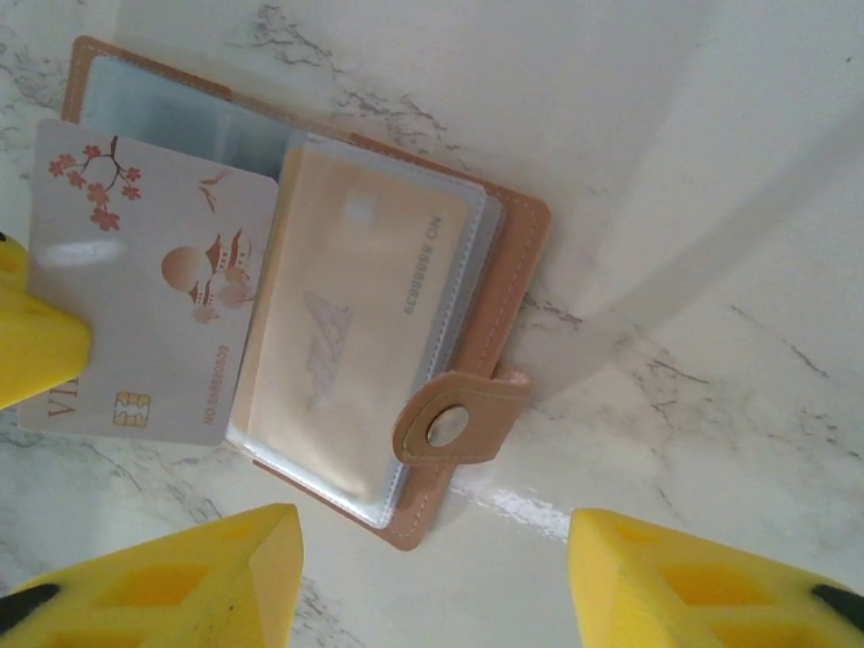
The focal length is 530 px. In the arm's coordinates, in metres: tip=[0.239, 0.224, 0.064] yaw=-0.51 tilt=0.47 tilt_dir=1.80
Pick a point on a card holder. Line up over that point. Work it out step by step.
Card holder: pixel (461, 405)
Spot straight below the gripper: (488, 460)
Gap right in the image ~ -0.002 m
Gap up in the image ~ 0.017 m
Image right, in the arm's axes = (cos(yaw), sin(yaw)) = (cos(-0.51), sin(-0.51)) = (0.873, -0.488)
Image up, in the arm's axes = (-sin(yaw), cos(yaw)) = (0.488, 0.873)
Move = gap right * image right + gap up * image up = -0.002 * (0.873, -0.488) + 0.017 * (0.488, 0.873) = (0.007, 0.016) m
Target = tip + move = (0.239, 0.224) + (0.007, 0.016) = (0.246, 0.240) m
Distance to move = sqrt(0.007**2 + 0.016**2) = 0.017 m
Lined up to begin with (within 0.02 m)? 0.017 < 0.02, so yes
